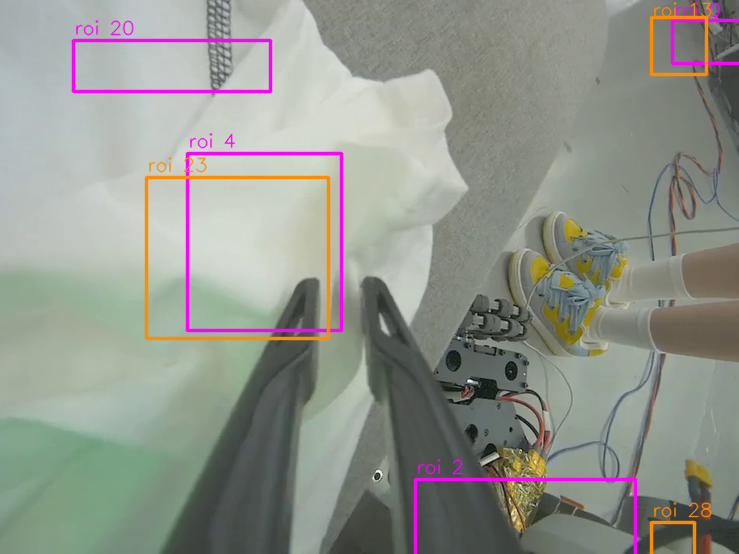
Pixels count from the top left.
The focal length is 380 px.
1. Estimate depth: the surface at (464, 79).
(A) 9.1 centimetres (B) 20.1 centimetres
B
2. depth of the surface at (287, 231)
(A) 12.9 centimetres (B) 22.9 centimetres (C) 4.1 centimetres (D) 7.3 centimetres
A
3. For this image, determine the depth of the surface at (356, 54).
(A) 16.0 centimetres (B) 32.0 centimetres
A
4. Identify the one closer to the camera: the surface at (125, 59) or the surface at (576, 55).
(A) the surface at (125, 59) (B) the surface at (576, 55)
A
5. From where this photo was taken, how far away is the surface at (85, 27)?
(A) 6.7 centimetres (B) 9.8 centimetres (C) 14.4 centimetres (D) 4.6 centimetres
B
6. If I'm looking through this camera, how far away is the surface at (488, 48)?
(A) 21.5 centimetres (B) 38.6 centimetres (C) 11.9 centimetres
A
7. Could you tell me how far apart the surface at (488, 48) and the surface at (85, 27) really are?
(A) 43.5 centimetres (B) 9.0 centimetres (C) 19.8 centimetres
C
